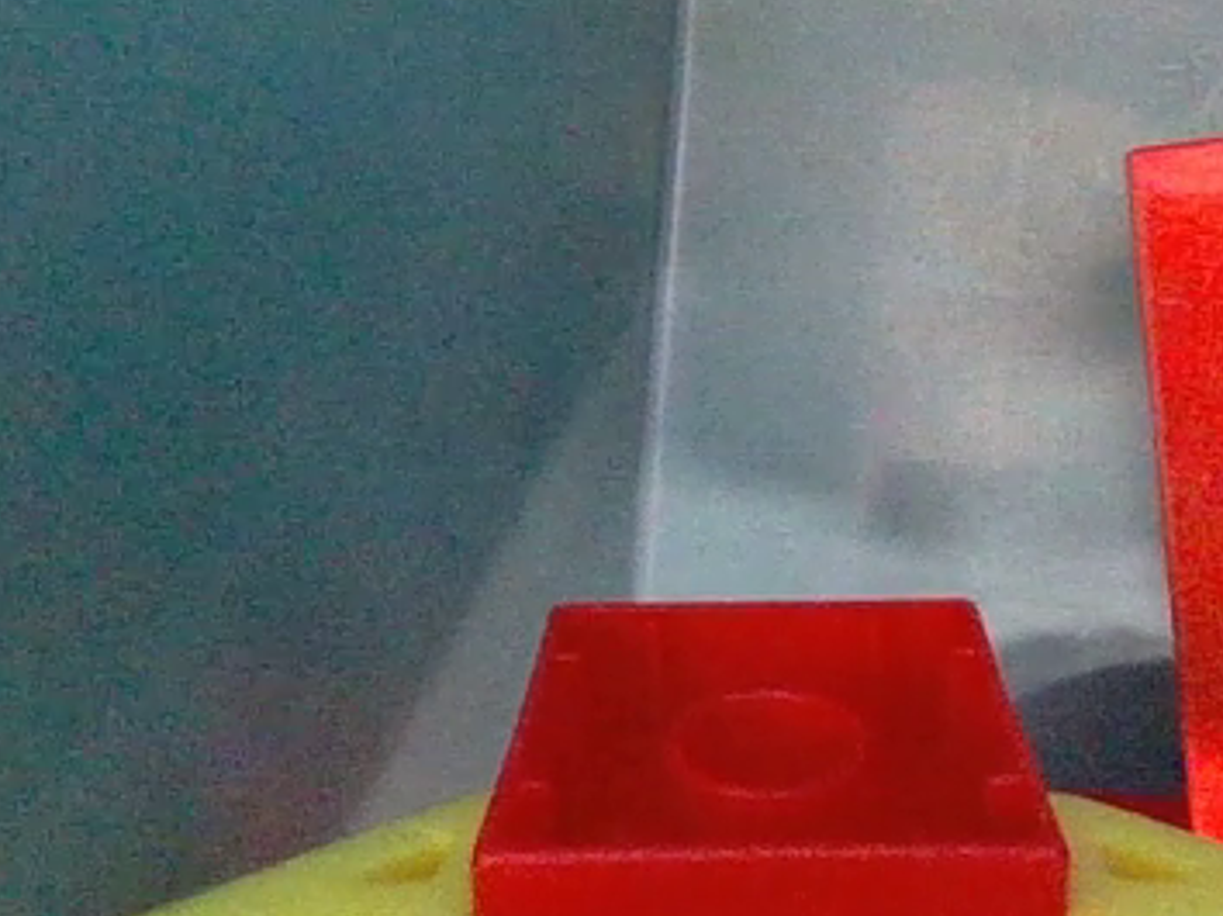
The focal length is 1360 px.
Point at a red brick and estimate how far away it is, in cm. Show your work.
Location: (772, 845)
Edge pixels: (475, 888), (1069, 888)
Size in pixels = 1069 - 475 = 594 px
Actual size ≈ 3.0 cm
Depth = focal length · actual size / size in pixels = 1360 · 3.0 / 594 = 6.9 cm
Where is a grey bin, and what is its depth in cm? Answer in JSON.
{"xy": [157, 209], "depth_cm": 8.2}
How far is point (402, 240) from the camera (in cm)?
10.7
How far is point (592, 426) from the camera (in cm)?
14.4
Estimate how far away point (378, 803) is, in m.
0.11
